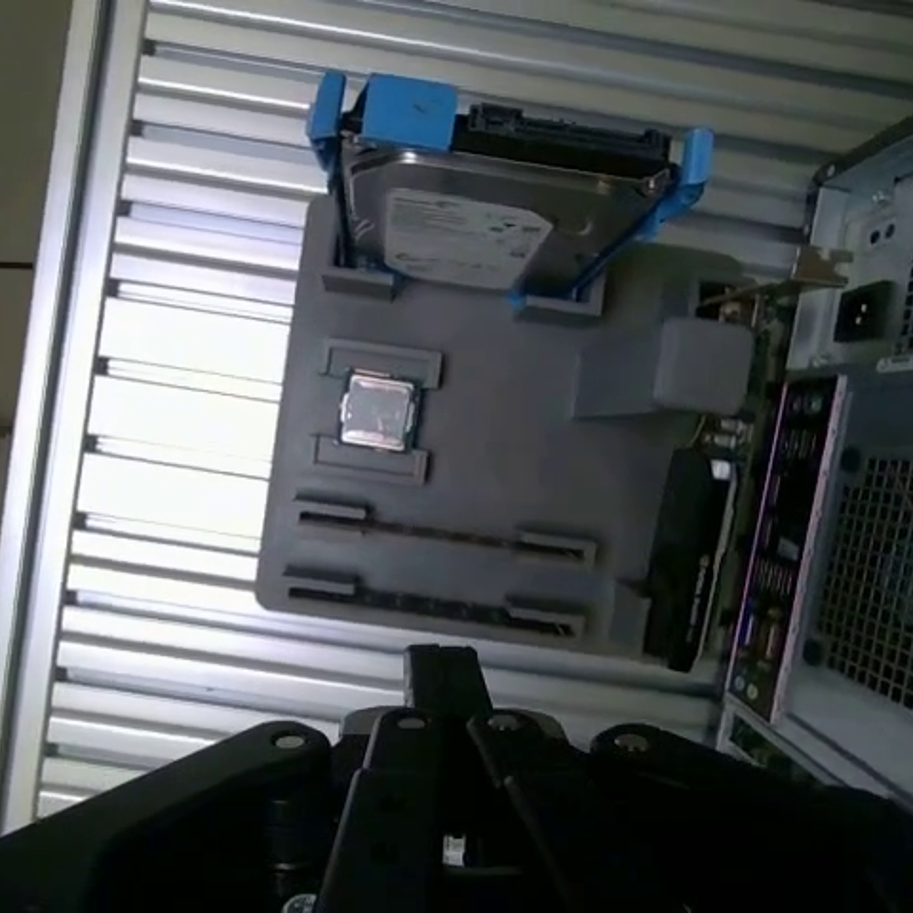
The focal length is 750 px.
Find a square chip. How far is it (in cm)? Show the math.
Location: (379, 404)
Edge pixels: (340, 406), (416, 417)
Apparent span = √((416 − 340)² + (417 − 406)²) = 77 px
Actual span ≈ 3.6 cm
Depth = focal length × actual span / apparent span = 750 × 3.6 / 77 = 35.1 cm
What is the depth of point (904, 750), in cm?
25.3
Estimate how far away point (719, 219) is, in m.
0.37
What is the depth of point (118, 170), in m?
0.37
